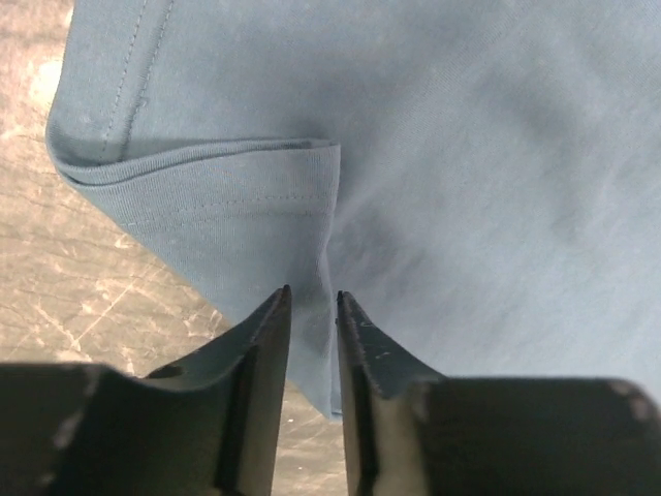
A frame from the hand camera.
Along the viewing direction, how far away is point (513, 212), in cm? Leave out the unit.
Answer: 17.0
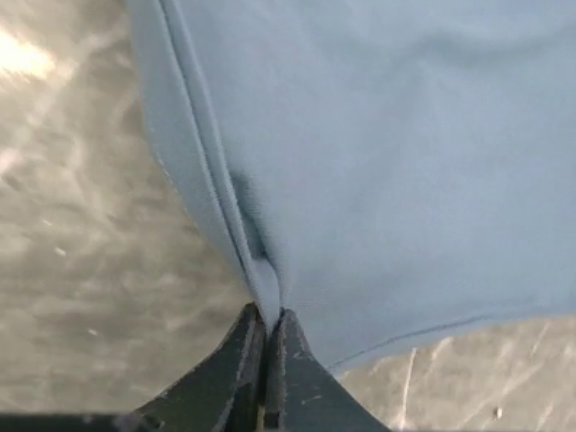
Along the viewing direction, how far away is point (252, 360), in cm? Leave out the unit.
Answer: 10.8
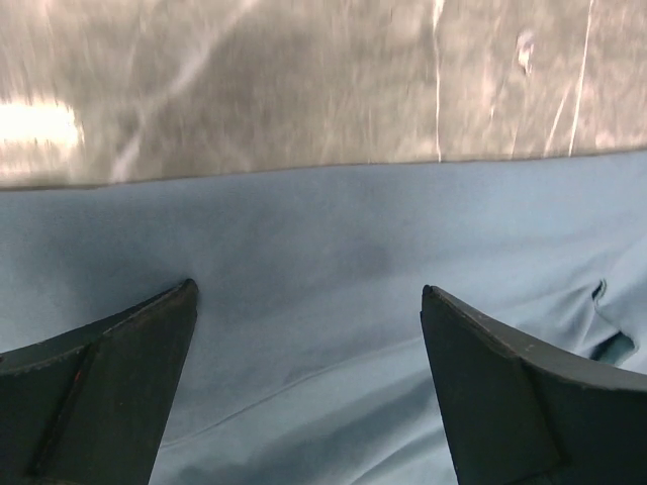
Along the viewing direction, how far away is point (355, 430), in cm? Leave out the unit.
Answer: 21.9
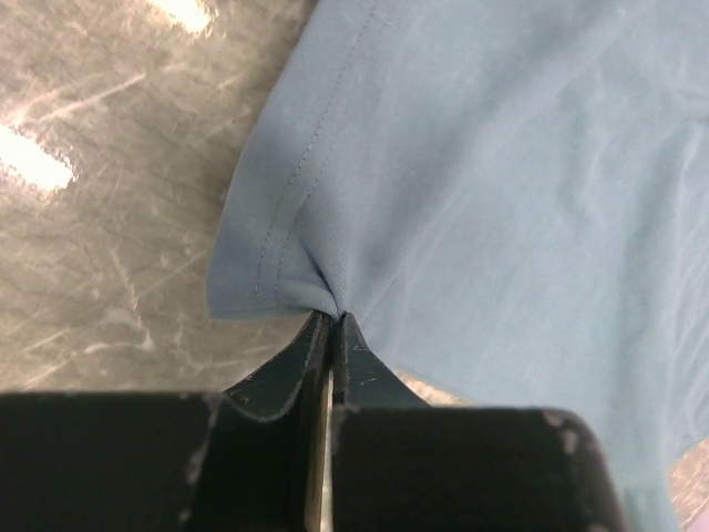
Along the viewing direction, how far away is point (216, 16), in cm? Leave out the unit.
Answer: 14.3
